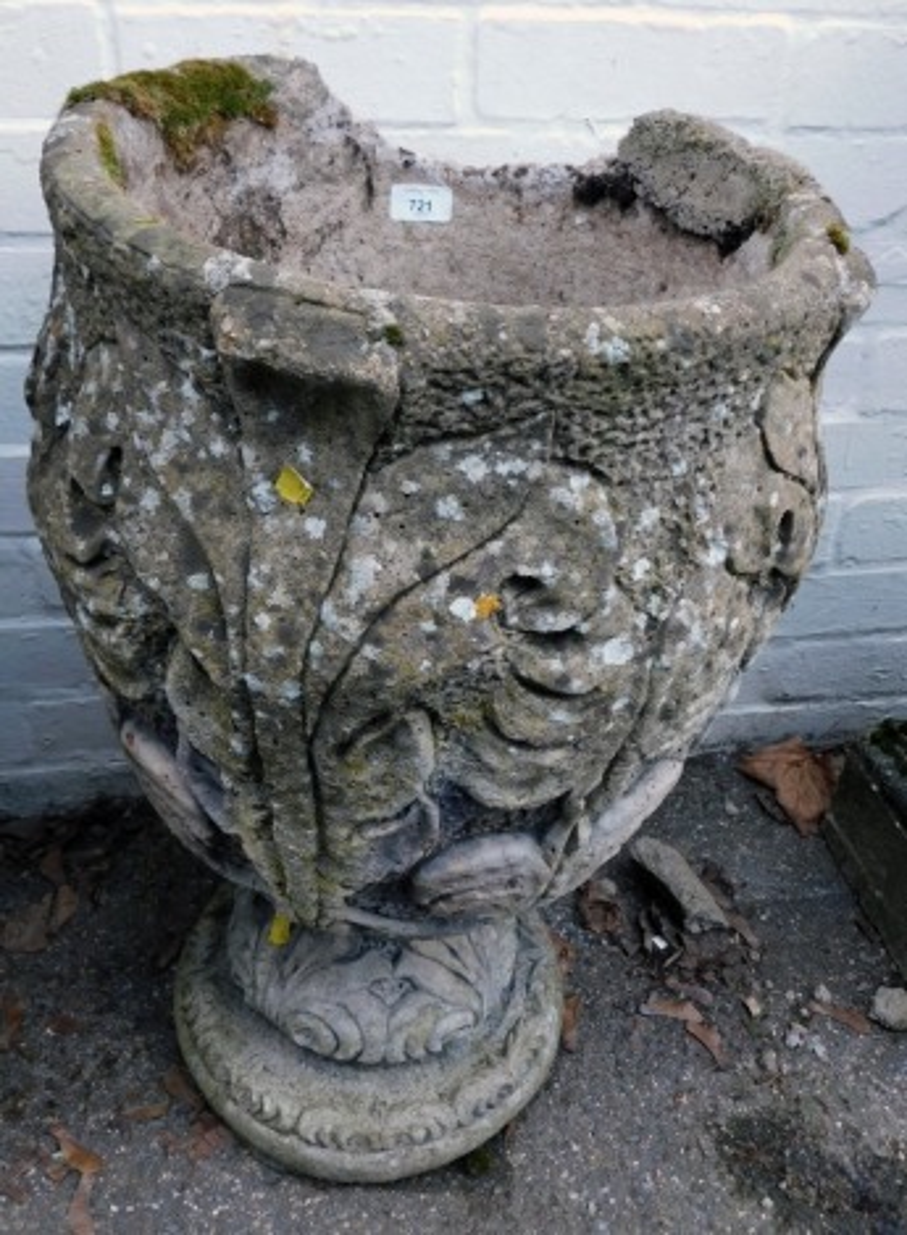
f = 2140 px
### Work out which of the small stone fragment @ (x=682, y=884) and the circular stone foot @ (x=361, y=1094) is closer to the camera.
circular stone foot

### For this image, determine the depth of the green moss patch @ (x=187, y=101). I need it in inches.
52

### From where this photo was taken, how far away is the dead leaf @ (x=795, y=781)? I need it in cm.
182

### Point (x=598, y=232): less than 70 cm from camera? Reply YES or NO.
NO

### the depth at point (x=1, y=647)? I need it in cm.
165

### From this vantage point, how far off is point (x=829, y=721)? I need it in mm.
1882

